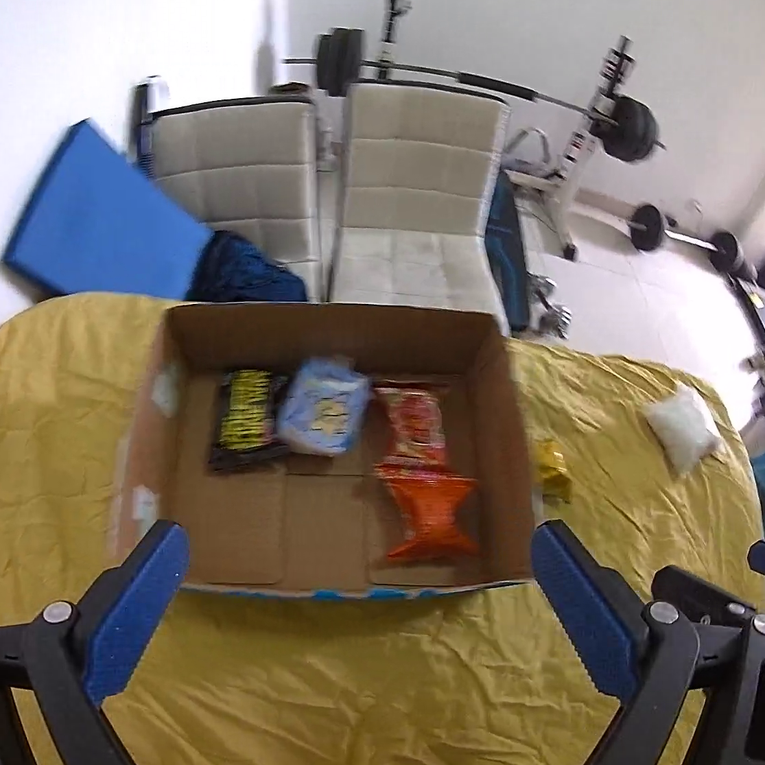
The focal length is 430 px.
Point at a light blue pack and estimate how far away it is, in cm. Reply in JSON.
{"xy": [324, 406], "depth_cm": 40.1}
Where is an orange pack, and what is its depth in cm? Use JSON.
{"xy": [430, 510], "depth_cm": 35.4}
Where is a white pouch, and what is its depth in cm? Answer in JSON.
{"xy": [683, 425], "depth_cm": 41.3}
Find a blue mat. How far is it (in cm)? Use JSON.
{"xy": [94, 235], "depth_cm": 55.7}
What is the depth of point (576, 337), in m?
1.43
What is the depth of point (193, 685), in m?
0.30
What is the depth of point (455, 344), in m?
0.42
